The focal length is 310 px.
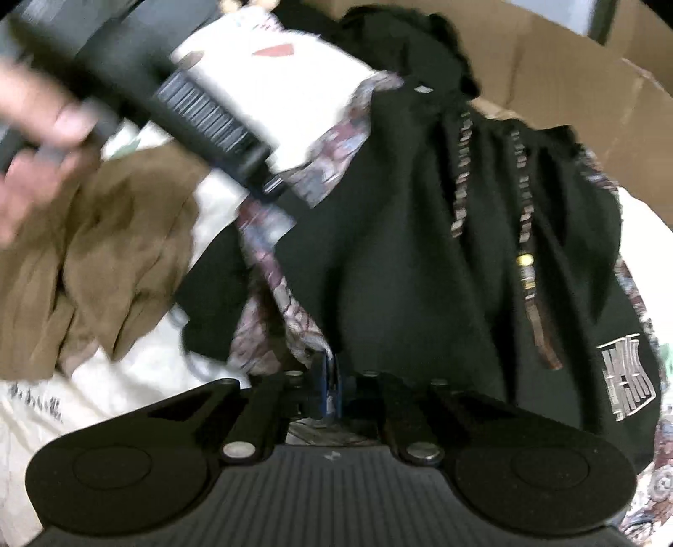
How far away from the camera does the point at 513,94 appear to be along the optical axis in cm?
43.0

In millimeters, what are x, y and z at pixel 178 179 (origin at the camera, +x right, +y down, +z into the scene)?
(-175, -119, 304)

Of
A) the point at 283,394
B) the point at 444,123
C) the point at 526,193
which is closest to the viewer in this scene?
the point at 283,394

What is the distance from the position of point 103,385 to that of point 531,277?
40.3 cm

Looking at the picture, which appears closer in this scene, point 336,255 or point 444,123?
point 336,255

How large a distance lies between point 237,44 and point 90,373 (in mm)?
567

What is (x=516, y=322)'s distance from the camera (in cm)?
22.7

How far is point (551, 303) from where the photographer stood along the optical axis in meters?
0.235

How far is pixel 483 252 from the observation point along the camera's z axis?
0.263 metres

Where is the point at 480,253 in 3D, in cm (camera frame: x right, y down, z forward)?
(13.3, -2.9, 26.3)

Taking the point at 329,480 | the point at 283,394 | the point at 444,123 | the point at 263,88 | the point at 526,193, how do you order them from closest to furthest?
the point at 329,480
the point at 283,394
the point at 526,193
the point at 444,123
the point at 263,88

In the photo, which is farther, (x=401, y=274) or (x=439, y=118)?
(x=439, y=118)

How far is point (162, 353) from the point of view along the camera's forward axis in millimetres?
236

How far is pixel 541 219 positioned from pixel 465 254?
10.8 centimetres

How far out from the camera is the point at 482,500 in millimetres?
40

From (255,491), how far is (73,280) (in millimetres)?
289

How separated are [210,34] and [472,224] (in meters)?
0.592

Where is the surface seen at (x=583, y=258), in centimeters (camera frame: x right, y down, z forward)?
(25.4, -2.8, 24.4)

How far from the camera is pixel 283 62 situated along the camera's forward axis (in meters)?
0.406

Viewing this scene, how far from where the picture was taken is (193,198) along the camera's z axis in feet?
0.978

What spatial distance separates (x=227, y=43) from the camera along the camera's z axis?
429 mm

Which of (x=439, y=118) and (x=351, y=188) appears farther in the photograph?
(x=439, y=118)

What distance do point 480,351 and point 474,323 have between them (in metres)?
0.023
